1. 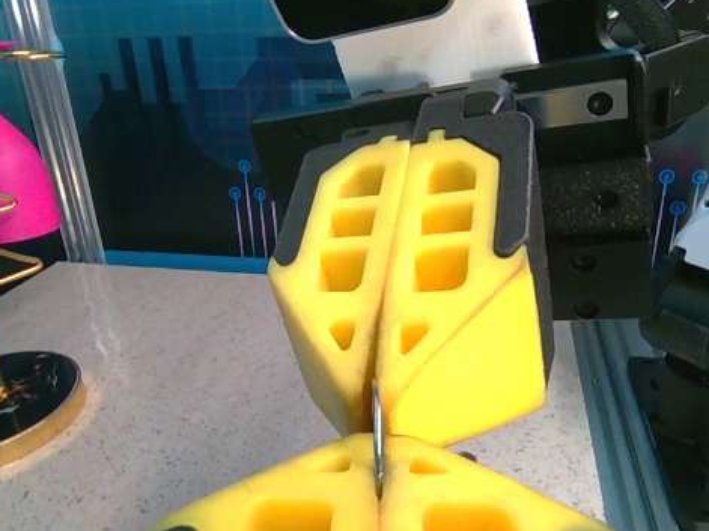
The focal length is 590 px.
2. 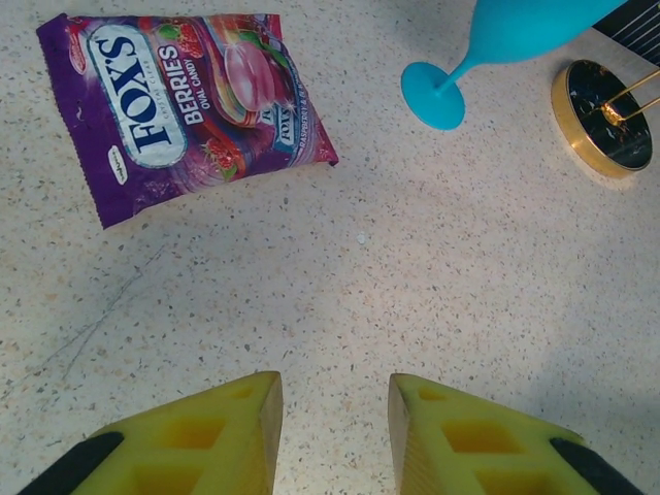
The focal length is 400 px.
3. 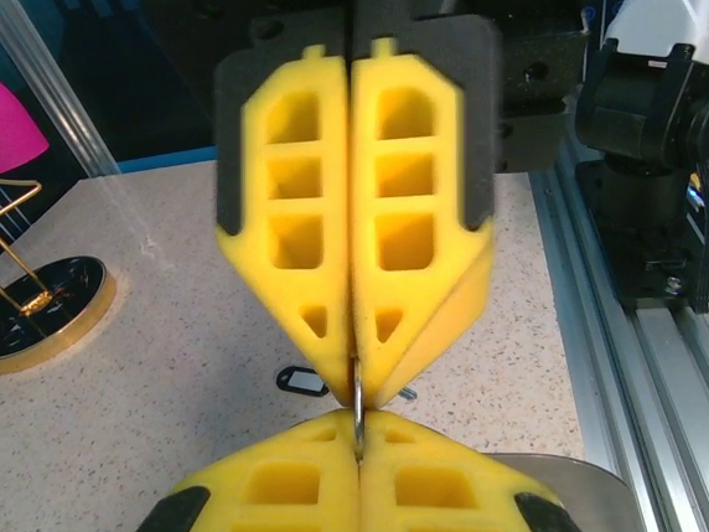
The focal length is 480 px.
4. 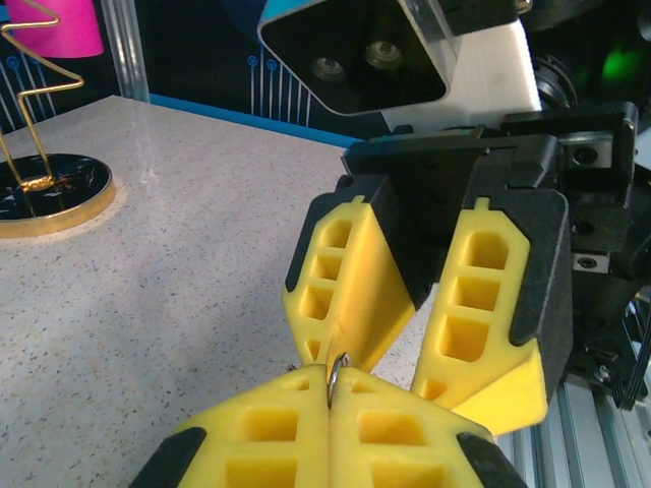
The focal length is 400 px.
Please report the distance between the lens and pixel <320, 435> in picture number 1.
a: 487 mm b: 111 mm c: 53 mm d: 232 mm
a
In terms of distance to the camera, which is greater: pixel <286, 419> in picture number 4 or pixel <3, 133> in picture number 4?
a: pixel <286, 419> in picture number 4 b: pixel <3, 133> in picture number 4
b
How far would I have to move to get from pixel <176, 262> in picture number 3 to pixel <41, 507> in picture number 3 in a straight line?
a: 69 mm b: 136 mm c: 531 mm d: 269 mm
d
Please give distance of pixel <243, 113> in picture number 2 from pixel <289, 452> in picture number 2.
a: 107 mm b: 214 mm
b
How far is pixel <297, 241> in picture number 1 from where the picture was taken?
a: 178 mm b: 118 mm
b
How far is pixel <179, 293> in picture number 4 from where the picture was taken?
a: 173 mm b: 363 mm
b
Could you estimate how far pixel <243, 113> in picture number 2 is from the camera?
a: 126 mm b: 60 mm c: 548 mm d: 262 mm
d
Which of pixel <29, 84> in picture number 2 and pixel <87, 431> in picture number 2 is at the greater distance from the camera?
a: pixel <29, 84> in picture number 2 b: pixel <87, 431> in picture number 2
a
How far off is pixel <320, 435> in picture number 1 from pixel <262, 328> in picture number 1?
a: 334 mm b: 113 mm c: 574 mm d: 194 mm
d
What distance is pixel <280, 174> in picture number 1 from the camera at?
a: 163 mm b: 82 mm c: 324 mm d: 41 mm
a
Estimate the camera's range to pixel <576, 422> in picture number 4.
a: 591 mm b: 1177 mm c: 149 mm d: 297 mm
d
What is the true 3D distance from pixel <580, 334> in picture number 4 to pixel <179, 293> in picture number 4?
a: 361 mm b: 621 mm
a
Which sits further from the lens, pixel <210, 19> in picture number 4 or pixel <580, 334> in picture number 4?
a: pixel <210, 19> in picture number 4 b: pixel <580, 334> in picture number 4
a
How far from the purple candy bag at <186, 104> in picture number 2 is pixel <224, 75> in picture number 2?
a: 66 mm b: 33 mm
b
